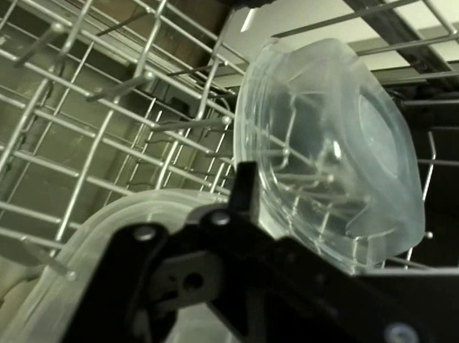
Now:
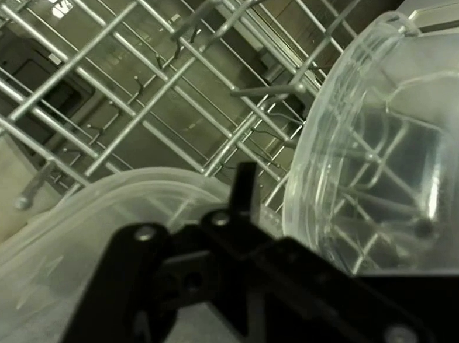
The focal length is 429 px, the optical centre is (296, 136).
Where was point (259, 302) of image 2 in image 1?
on the gripper
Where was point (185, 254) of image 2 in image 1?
on the gripper
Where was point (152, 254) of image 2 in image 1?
on the gripper
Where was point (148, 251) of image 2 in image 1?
on the gripper
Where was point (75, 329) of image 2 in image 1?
on the gripper
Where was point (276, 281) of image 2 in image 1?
on the gripper
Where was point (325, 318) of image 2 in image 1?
on the gripper
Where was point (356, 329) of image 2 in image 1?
on the gripper
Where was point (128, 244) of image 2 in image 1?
on the gripper
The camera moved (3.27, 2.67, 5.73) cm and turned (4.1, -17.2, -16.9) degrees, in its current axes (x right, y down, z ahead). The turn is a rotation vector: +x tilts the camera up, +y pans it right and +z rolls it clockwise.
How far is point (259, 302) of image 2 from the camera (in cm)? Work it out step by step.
In image 1: it moves with the camera, so can't triangulate
Depth ≈ 9.5 cm
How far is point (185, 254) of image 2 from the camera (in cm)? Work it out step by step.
In image 1: it moves with the camera, so can't triangulate
Depth ≈ 11.1 cm
